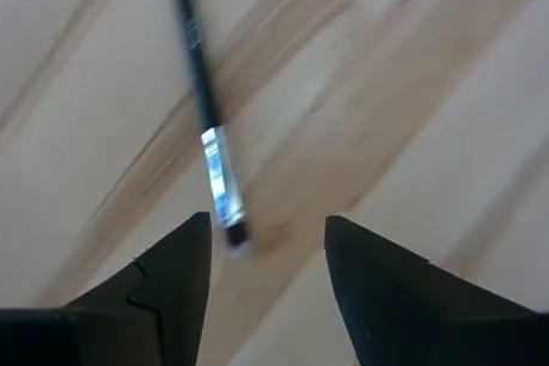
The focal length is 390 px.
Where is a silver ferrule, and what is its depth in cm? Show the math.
Position in the image: (226, 194)
Opposite edges: (211, 128), (233, 224)
Span in the image = √((233 − 211)² + (224 − 128)²) = 98 px
Physical span ≈ 4.2 cm
Depth = focal length × physical span / span in the image = 390 × 4.2 / 98 = 16.7 cm
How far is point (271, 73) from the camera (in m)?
0.160
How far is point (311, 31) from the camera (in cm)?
15.8
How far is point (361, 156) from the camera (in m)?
0.163
